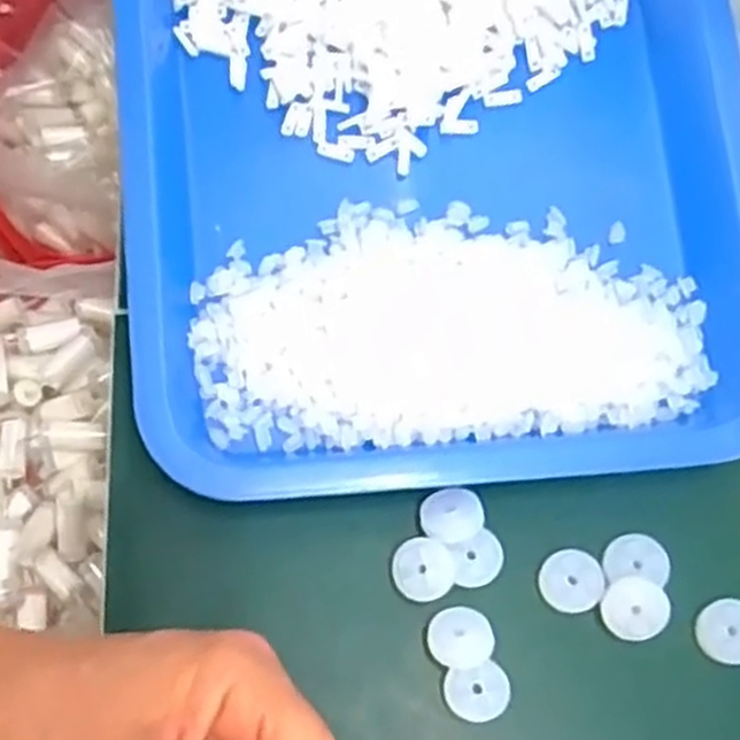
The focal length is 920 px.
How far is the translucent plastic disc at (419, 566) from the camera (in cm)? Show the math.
Opposite edges: (422, 536), (422, 603)
Actual size ~ 2.2 cm
Size in pixels = 603 - 536 = 67 px
Depth = focal length * actual size / size in pixels = 920 * 2.2 / 67 = 30.2 cm
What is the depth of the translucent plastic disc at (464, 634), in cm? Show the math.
Opposite edges: (425, 638), (494, 638)
Actual size ~ 2.3 cm
Size in pixels = 494 - 425 = 69 px
Depth = focal length * actual size / size in pixels = 920 * 2.3 / 69 = 30.7 cm
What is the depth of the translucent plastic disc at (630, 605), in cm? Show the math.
Opposite edges: (599, 609), (671, 609)
Actual size ~ 2.4 cm
Size in pixels = 671 - 599 = 72 px
Depth = focal length * actual size / size in pixels = 920 * 2.4 / 72 = 30.7 cm
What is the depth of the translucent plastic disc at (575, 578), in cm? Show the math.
Opposite edges: (537, 582), (605, 582)
Actual size ~ 2.3 cm
Size in pixels = 605 - 537 = 68 px
Depth = focal length * actual size / size in pixels = 920 * 2.3 / 68 = 31.1 cm
